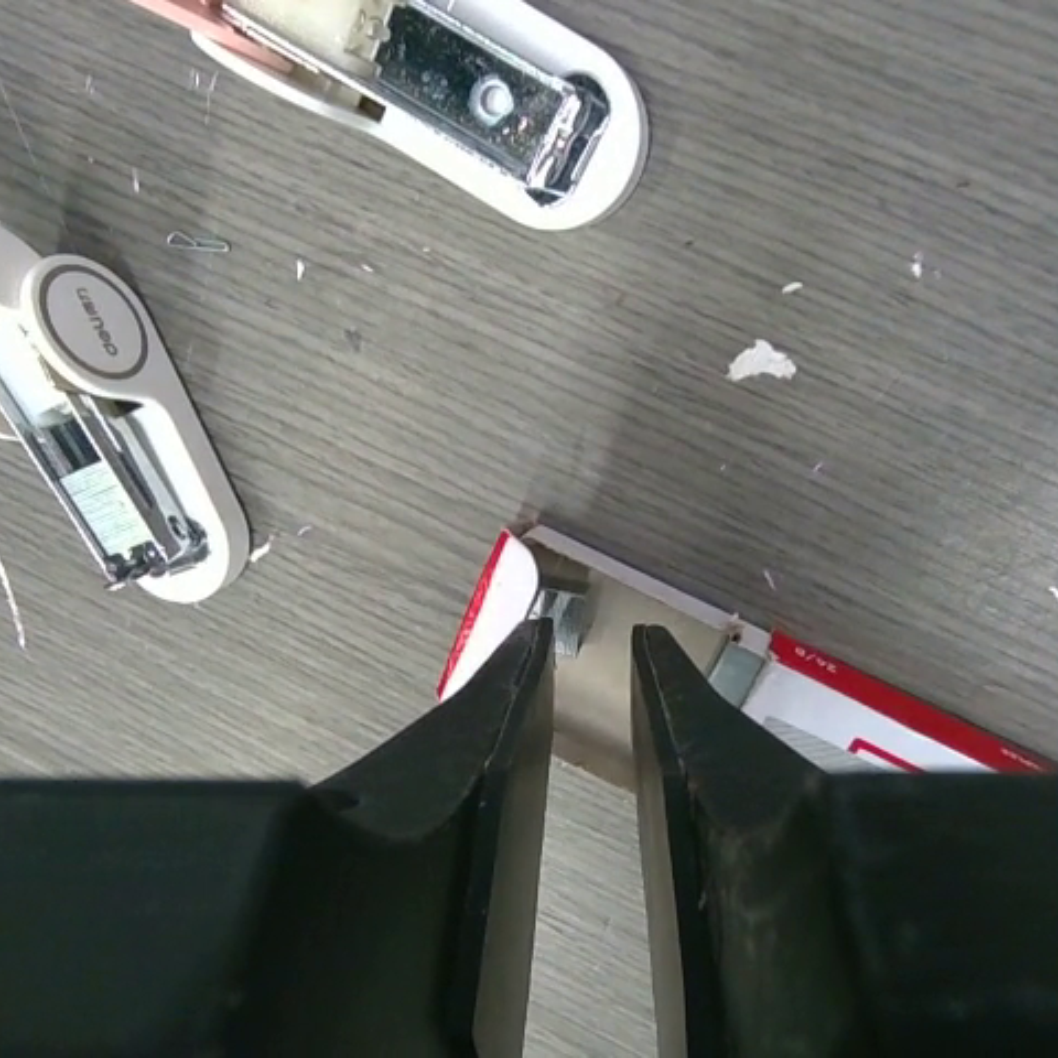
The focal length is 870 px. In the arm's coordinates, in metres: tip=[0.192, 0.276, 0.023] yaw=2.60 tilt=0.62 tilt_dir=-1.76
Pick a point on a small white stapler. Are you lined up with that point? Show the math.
Small white stapler: pixel (45, 353)
Where the gripper would land if lowered vertically: (604, 621)
Gap right in the image ≈ -0.089 m
Gap up in the image ≈ 0.048 m
Image right, in the arm's axes = (cos(yaw), sin(yaw)) = (cos(2.60), sin(2.60)) = (-0.857, 0.516)
Image up, in the arm's axes = (-sin(yaw), cos(yaw)) = (-0.516, -0.857)
Move = gap right * image right + gap up * image up = -0.089 * (-0.857, 0.516) + 0.048 * (-0.516, -0.857) = (0.052, -0.087) m
Goal = tip + move = (0.192, 0.276) + (0.052, -0.087) = (0.244, 0.189) m
Length of the move = sqrt(0.052^2 + (-0.087)^2) = 0.101 m
Lined up (within 0.02 m)? 0.101 >= 0.02, so no
